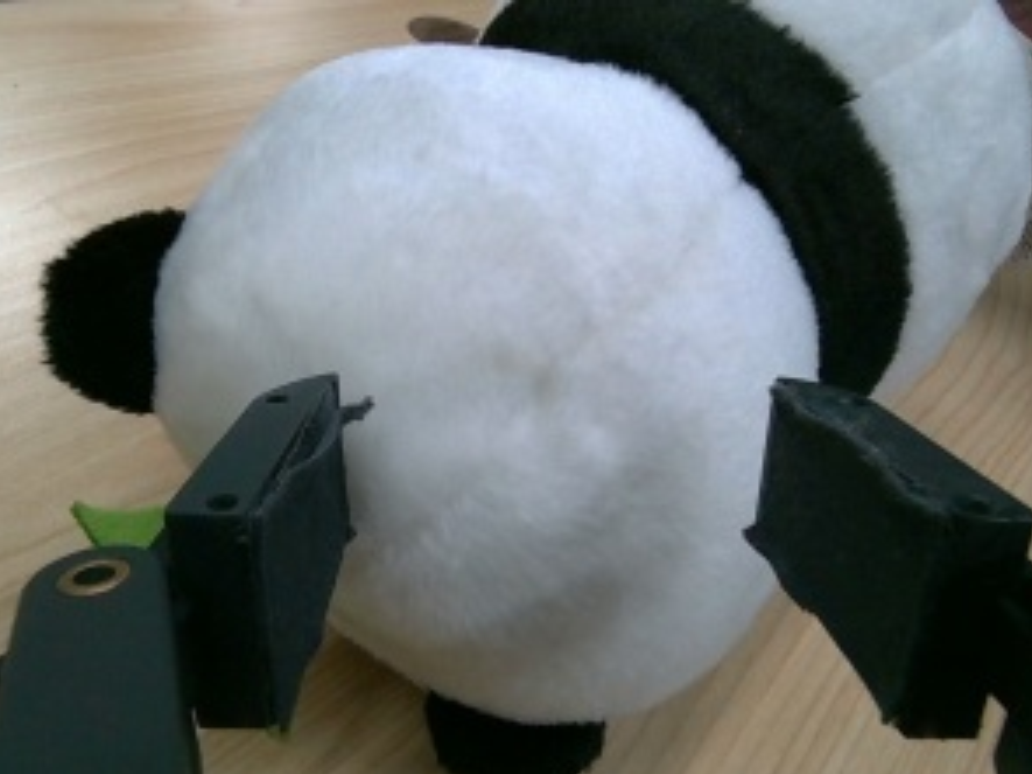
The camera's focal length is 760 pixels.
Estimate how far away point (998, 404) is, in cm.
30.4
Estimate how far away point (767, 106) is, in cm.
14.9
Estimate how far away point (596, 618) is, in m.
0.130
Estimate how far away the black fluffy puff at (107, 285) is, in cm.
14.0
